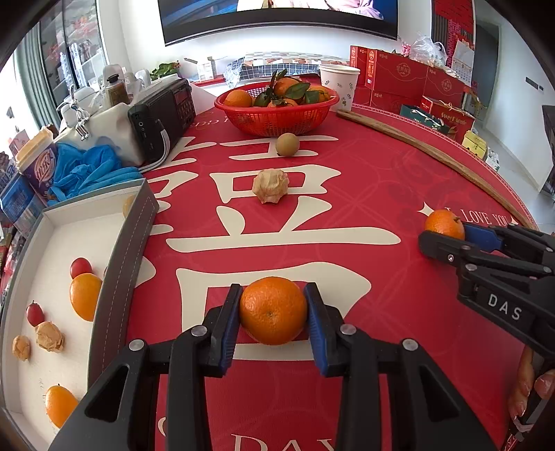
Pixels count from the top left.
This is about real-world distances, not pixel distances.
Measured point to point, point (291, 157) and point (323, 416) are 9 inches apart.
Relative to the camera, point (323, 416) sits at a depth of 3 inches.
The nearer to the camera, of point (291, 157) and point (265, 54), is point (291, 157).
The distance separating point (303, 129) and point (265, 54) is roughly 58 inches.
